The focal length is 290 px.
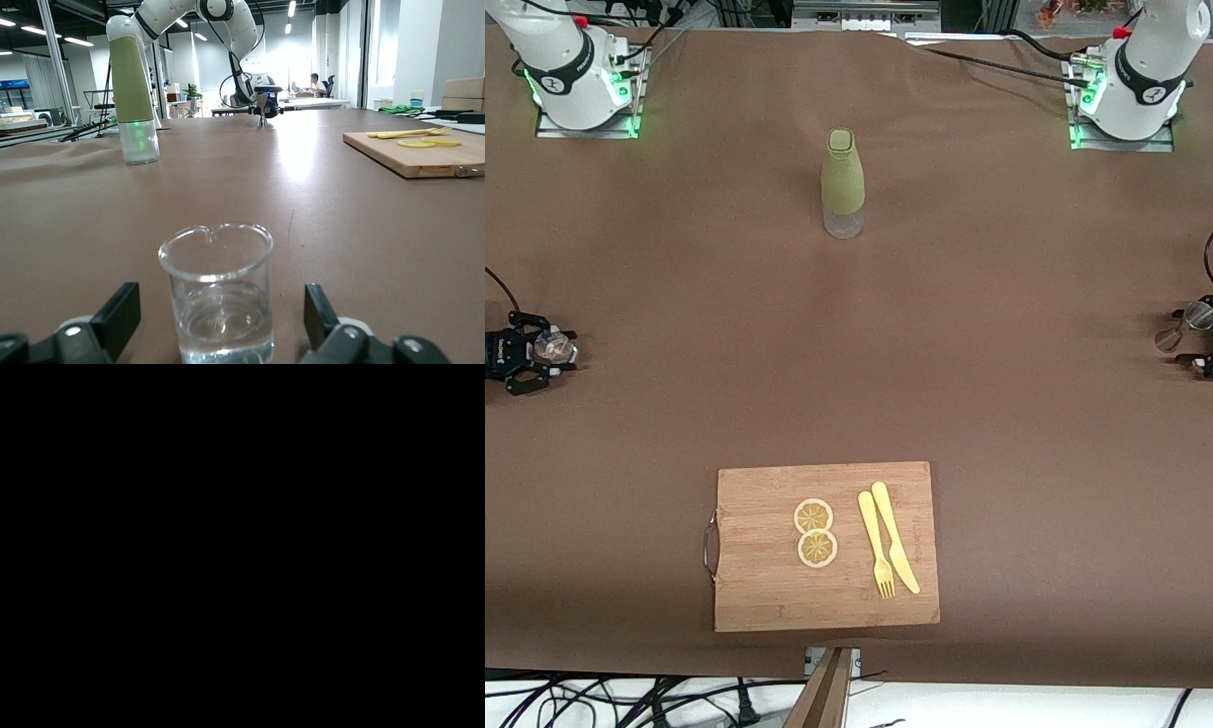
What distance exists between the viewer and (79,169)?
0.55 m

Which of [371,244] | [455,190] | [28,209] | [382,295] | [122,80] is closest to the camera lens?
[382,295]

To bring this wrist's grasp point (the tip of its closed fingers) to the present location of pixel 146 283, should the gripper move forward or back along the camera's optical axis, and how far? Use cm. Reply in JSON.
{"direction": "forward", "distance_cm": 3.8}

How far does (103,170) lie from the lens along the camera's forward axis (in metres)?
0.54

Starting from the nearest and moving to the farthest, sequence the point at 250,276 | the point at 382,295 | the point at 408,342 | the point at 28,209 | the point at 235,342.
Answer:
the point at 408,342
the point at 235,342
the point at 382,295
the point at 250,276
the point at 28,209

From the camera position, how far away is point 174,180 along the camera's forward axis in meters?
0.45

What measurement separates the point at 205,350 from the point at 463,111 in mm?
1194

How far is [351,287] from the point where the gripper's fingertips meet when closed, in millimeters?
81

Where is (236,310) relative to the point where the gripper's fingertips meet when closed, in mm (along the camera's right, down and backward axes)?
(6, 14, -5)

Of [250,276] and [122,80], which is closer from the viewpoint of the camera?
[250,276]

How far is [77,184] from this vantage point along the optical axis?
1.511 feet

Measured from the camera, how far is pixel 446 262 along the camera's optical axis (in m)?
0.20

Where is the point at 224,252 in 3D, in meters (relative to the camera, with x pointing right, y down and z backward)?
(-0.017, 0.056, -0.236)

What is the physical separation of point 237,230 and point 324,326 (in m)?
0.16

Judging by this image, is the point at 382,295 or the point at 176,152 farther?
the point at 176,152

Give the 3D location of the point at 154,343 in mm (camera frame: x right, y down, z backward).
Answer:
(-47, 83, -152)

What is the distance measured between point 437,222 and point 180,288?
228 mm

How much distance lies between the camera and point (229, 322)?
158mm

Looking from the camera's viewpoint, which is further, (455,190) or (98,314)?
(455,190)

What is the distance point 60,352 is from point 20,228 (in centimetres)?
27.3

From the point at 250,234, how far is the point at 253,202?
8.0 centimetres

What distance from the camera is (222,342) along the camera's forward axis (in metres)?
0.14

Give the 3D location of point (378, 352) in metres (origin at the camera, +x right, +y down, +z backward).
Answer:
(0.047, 0.059, -0.101)

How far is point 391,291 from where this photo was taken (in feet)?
0.58

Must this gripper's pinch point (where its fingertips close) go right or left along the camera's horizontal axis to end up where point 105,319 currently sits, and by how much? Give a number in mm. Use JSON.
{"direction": "left", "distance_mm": 44}

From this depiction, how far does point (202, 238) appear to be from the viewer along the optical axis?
261 millimetres

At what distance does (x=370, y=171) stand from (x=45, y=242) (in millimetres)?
412
